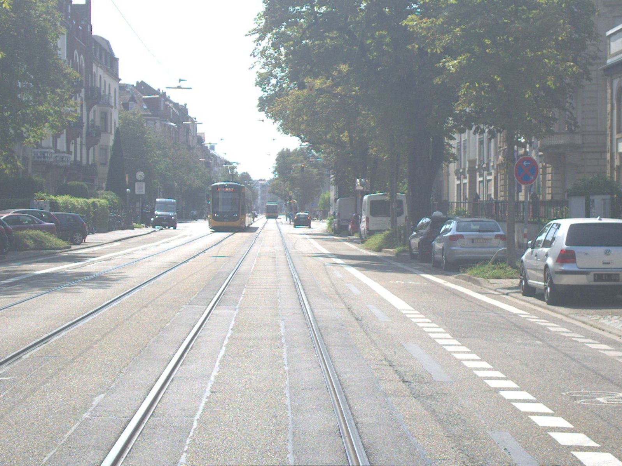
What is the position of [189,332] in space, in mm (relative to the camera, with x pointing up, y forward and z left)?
(-1181, 15920, 1457)

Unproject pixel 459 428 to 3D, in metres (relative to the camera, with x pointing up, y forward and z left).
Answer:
(-1.36, 9.37, -1.04)

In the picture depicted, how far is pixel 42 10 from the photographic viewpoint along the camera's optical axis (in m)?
45.6

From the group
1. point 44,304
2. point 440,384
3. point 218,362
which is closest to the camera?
point 440,384

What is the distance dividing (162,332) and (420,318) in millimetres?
4309

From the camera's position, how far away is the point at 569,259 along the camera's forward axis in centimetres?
2162

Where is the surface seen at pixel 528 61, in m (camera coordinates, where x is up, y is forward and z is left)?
(3.78, 29.51, -4.82)

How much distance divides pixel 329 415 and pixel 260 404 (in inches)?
30.5

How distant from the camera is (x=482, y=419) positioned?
991 centimetres

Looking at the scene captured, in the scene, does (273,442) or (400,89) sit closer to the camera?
(273,442)

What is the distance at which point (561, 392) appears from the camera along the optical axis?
38.0 feet

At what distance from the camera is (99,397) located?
1049 centimetres

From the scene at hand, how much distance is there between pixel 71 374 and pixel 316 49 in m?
40.5

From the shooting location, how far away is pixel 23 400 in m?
10.3

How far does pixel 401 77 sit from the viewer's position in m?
46.8

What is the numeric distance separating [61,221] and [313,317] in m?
36.3

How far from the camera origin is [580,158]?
232 feet

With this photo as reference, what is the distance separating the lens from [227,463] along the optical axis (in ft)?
26.0

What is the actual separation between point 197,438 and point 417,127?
41512mm

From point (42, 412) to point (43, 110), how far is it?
43448mm

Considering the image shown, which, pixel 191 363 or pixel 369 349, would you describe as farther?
pixel 369 349

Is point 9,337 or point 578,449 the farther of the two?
point 9,337

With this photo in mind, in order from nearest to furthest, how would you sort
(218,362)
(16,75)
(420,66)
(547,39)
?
(218,362), (547,39), (420,66), (16,75)
